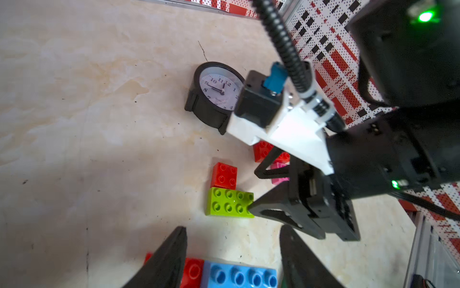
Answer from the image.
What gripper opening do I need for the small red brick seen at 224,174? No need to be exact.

0.04 m

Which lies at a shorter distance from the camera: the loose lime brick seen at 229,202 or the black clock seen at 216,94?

The loose lime brick

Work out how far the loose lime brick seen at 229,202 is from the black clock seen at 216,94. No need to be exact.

0.16 m

